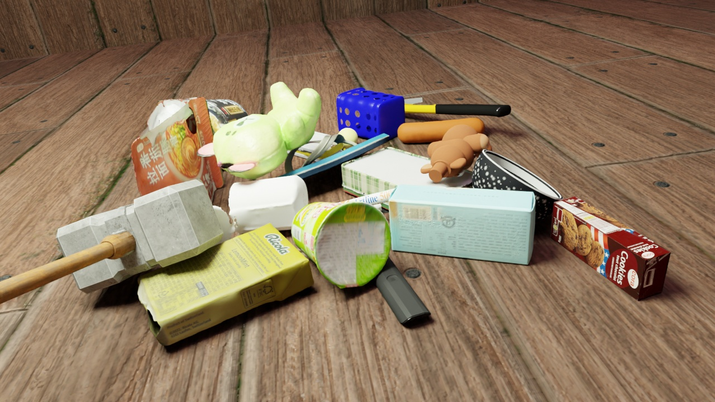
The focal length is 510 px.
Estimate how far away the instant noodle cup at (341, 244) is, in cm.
61.7
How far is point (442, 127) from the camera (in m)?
0.956
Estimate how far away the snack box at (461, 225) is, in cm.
63.4
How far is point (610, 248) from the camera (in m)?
0.569
